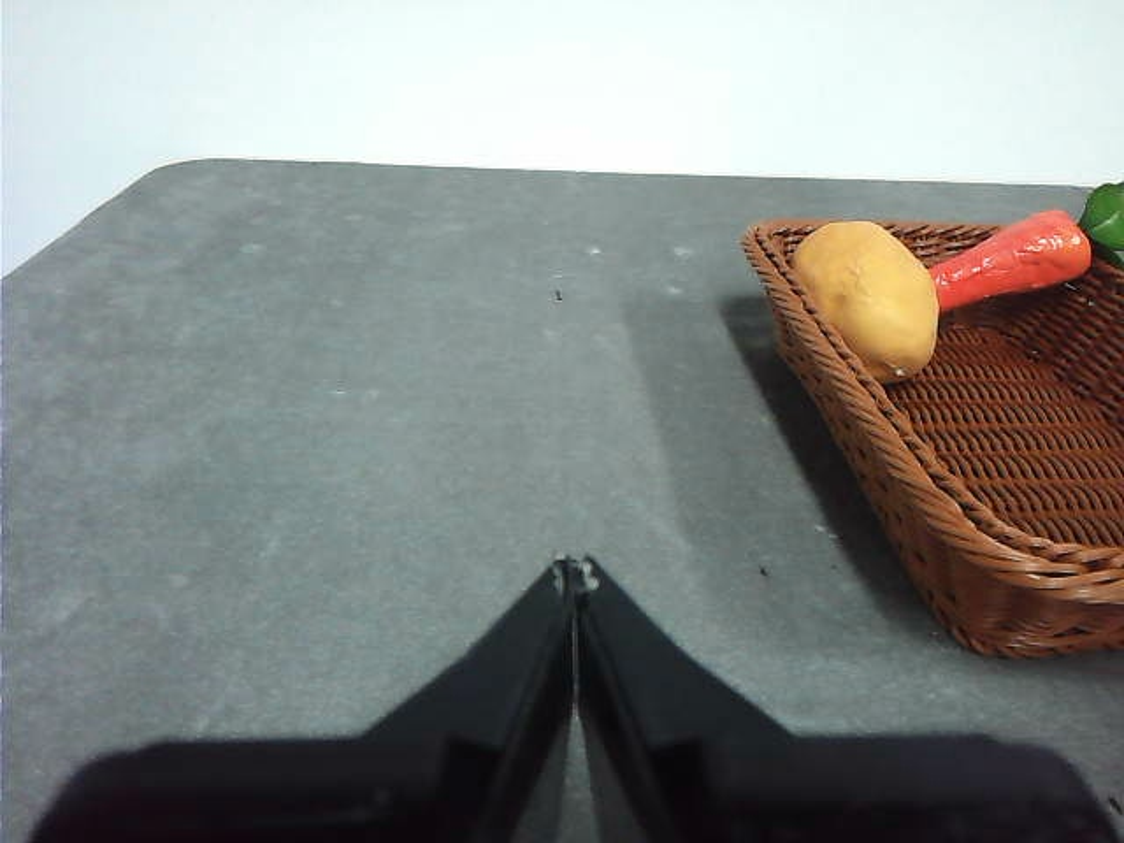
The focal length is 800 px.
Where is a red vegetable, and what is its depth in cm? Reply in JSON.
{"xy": [1044, 250], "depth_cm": 41.6}
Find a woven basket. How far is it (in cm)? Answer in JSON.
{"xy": [986, 461], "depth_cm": 35.1}
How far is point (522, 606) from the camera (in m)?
0.110
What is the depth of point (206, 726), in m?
0.236
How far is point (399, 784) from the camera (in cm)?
5.3
